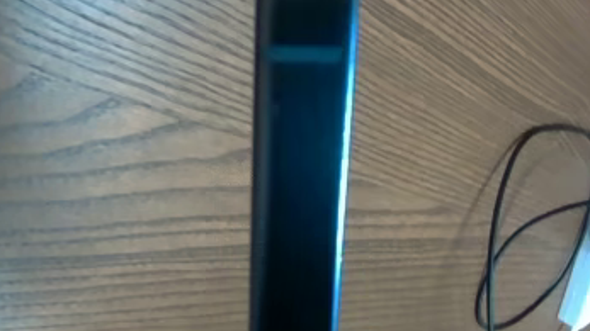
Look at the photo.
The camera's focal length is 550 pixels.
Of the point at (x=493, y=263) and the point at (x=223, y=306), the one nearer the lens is the point at (x=223, y=306).
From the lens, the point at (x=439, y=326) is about 0.467 metres away.
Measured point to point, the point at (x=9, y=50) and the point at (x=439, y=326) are 0.398 metres apart.
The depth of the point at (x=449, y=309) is 0.466 metres.
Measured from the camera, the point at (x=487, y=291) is 0.484 metres away.
